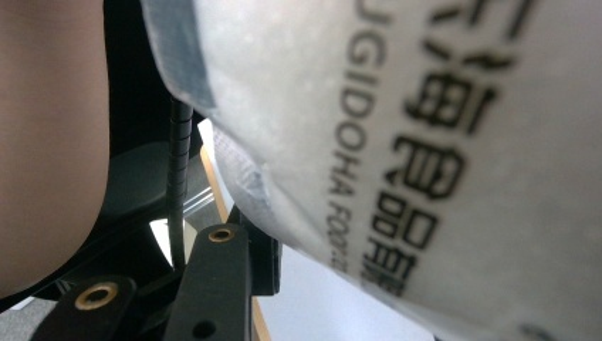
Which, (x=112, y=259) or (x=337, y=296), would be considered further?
(x=112, y=259)

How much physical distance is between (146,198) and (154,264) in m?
0.108

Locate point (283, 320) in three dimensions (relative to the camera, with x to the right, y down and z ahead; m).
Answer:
(-0.012, 0.104, 0.213)

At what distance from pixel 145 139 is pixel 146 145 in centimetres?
1.0

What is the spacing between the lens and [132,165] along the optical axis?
277 millimetres

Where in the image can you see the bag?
(398, 142)

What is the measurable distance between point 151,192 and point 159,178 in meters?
0.015

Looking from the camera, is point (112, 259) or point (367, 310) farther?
point (112, 259)

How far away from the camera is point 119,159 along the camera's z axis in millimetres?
287

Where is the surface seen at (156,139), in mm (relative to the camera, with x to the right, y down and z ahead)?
(-140, -30, 301)

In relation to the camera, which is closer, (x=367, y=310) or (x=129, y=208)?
(x=367, y=310)

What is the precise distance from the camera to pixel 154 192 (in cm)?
24.9

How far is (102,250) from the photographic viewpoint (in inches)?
9.93

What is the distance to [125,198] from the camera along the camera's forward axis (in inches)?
9.77

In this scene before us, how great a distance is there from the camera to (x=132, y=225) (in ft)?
0.807

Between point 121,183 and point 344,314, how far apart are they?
20.8 cm

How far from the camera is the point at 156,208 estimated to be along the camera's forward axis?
0.246m

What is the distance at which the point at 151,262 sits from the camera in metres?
0.313
